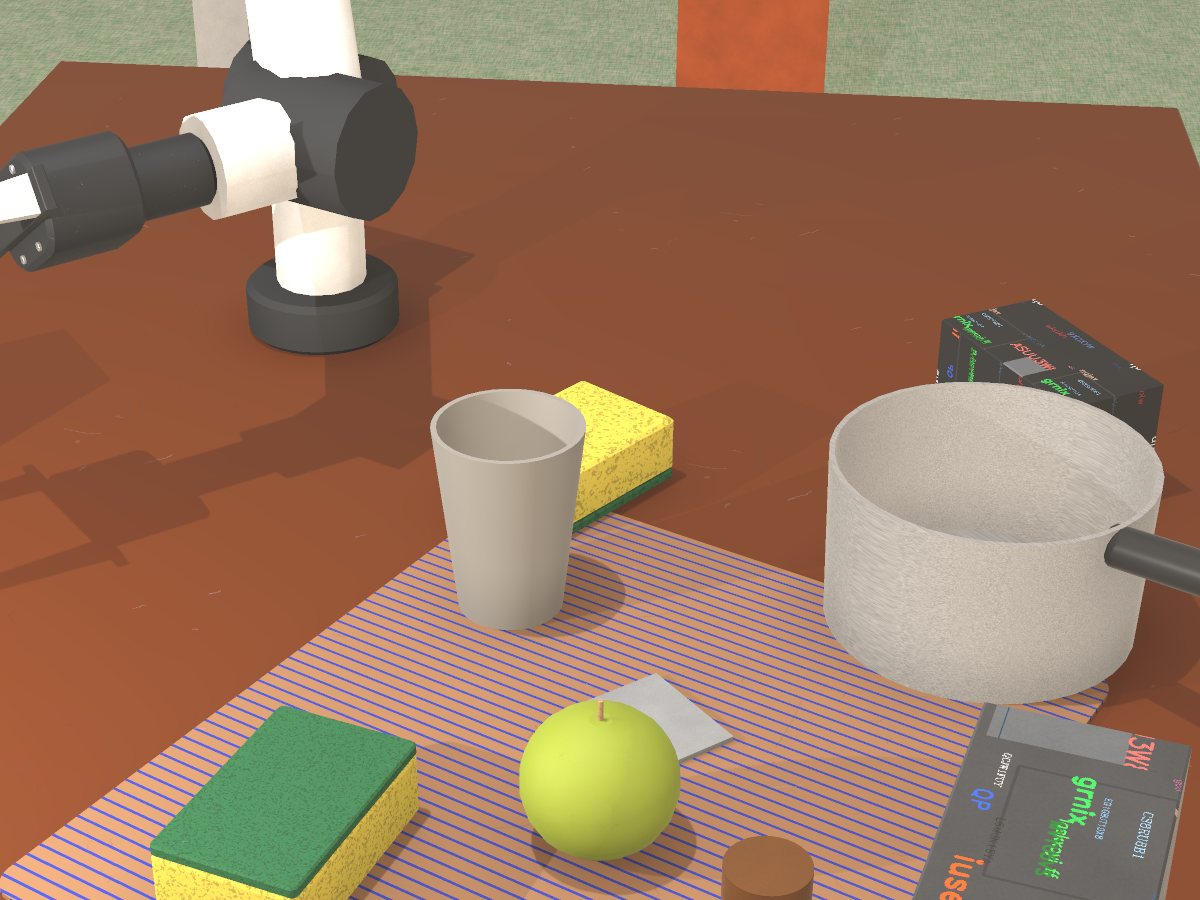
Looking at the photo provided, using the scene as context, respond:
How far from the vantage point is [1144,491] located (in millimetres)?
1133

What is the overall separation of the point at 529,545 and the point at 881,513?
0.595ft

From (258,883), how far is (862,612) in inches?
13.87

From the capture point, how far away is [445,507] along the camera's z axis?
1125 millimetres

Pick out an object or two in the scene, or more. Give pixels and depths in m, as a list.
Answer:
- cup (509, 501): 1.096 m
- pot (995, 491): 1.217 m

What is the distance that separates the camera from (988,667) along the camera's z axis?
108.1cm

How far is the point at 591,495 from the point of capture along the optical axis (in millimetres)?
1230

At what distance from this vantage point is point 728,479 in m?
1.290

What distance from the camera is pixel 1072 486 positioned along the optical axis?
46.91 inches

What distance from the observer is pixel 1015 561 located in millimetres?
1048

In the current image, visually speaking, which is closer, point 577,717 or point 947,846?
point 947,846

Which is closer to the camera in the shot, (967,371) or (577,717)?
(577,717)

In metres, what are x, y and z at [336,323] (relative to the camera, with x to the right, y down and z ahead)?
(-0.171, -0.082, 1.414)

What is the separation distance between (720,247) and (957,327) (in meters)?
0.320

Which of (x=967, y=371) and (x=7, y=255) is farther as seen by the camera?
(x=7, y=255)

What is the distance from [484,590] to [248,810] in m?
0.221

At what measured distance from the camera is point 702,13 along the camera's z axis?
3.579 m

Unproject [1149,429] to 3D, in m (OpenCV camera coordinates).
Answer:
(0.315, -0.012, 1.248)
